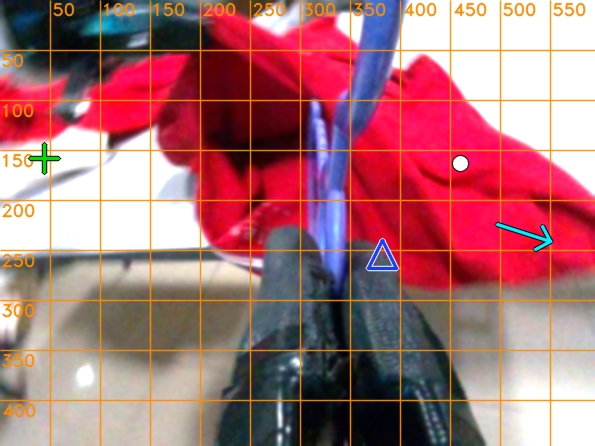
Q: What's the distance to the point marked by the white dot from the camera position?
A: 0.235 meters.
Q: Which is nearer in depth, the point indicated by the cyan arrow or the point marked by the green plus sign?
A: The point indicated by the cyan arrow.
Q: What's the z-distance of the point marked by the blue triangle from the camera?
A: 0.084 meters.
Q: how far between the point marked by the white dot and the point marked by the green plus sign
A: 0.543 meters.
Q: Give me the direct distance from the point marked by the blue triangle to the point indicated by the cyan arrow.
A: 0.164 meters.
